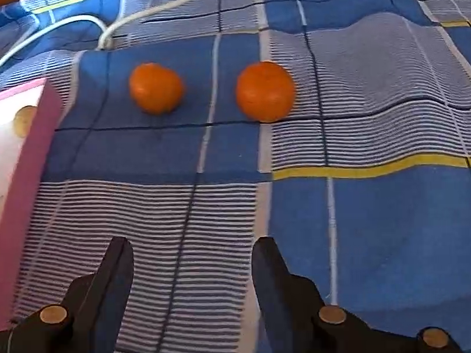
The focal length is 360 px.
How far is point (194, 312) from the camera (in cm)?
16.0
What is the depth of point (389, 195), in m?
0.17
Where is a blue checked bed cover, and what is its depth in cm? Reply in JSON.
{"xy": [463, 170], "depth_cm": 16.3}
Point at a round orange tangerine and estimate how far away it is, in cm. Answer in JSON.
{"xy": [265, 92], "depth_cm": 21.7}
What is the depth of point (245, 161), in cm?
21.7
